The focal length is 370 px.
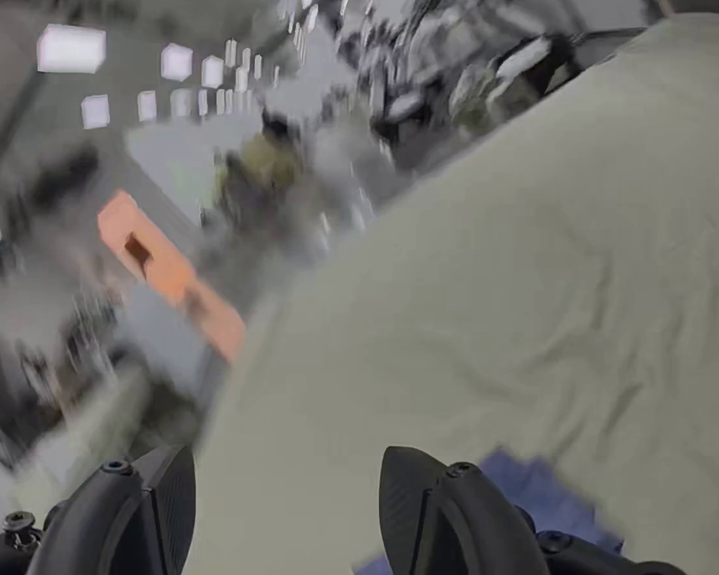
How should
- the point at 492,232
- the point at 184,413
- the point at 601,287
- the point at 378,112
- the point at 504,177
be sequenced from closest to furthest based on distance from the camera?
the point at 601,287, the point at 492,232, the point at 504,177, the point at 184,413, the point at 378,112

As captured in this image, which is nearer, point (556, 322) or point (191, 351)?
point (556, 322)

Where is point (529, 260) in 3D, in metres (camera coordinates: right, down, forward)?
(0.273, -0.043, 0.553)

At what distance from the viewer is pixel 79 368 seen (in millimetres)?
2203

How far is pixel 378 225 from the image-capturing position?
1102mm

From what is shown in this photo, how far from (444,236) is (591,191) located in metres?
0.327

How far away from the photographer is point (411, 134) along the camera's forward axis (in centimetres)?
374.8

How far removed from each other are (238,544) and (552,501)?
45.2cm

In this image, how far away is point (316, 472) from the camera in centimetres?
49.6

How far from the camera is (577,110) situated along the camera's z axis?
799mm

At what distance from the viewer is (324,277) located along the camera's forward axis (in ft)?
3.526

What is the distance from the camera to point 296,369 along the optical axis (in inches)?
30.36

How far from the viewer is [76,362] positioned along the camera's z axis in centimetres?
221.9

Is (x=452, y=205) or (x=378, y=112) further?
(x=378, y=112)

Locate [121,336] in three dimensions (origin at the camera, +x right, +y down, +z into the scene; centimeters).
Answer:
(-161.2, 34.5, 213.4)

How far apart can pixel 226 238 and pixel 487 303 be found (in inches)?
292.11

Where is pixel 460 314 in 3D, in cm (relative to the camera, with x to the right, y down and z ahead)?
(16.0, 4.2, 56.9)

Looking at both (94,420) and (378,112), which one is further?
(378,112)

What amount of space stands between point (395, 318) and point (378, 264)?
25.2 centimetres

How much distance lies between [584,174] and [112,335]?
2.660 metres

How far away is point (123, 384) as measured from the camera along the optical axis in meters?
1.493

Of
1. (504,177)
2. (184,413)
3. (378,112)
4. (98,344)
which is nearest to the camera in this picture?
(504,177)

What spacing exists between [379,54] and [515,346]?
385.7 cm
